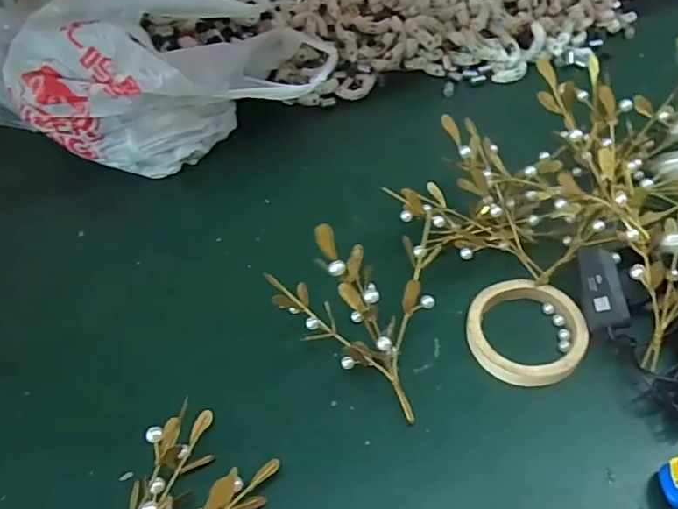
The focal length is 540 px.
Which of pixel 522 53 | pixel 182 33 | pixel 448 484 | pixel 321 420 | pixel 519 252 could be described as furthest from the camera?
pixel 522 53

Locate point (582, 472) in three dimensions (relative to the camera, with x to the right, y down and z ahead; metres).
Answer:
(0.176, 0.158, 0.385)

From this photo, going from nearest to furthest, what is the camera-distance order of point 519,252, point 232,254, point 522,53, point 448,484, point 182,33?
point 448,484, point 519,252, point 232,254, point 182,33, point 522,53

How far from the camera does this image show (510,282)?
0.47 meters

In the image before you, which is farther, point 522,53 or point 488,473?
point 522,53

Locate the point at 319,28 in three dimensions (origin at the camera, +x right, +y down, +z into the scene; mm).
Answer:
(-27, -310, 731)

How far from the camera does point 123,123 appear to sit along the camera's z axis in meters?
0.58

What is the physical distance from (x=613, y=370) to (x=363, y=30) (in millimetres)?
532

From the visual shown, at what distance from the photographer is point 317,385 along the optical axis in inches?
17.55

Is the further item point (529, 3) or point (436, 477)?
point (529, 3)

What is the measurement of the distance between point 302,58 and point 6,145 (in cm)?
40.6

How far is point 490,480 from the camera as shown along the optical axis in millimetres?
388

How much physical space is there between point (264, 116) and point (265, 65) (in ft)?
0.21

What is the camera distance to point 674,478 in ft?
1.18

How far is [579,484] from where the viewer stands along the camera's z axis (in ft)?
1.25

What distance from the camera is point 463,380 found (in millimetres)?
440

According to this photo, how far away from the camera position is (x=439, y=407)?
16.70 inches

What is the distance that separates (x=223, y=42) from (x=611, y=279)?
0.48 meters

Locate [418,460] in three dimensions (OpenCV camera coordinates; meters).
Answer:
(0.059, 0.153, 0.401)

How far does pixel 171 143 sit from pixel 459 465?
44.7cm

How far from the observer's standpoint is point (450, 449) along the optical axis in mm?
403

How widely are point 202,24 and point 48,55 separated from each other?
16.4cm

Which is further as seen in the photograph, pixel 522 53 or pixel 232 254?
pixel 522 53
